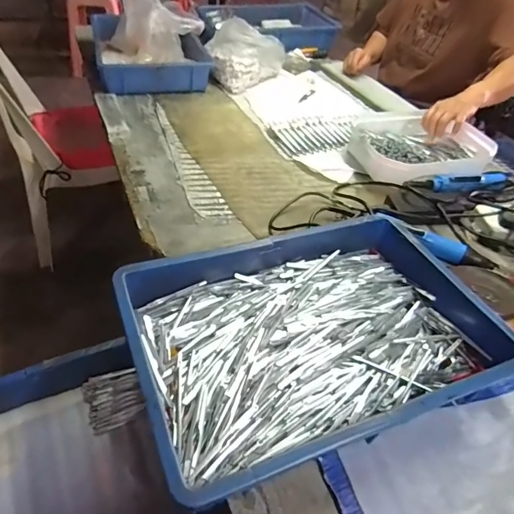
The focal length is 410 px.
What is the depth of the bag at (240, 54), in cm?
115.2
